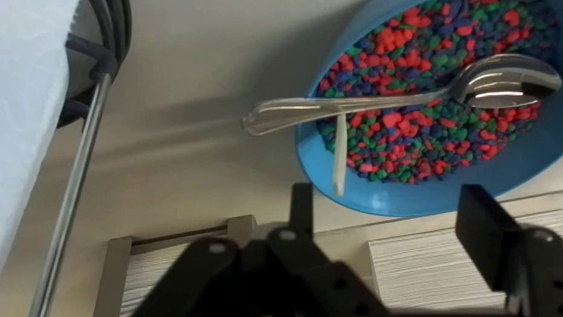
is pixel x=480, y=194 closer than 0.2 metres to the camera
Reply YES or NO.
YES
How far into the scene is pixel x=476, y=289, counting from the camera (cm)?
40.4
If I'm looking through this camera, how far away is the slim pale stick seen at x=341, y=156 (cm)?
26.0
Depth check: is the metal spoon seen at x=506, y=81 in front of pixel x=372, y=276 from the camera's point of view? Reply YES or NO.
YES
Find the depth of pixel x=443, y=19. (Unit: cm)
22.1
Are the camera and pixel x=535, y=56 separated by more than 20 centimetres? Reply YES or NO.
YES
